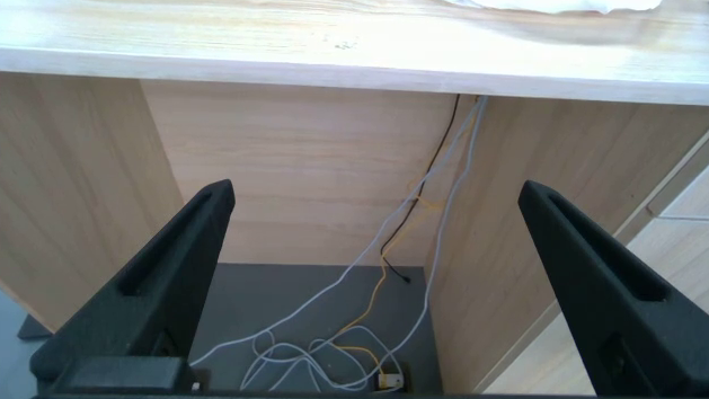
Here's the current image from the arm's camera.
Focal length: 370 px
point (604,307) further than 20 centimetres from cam no
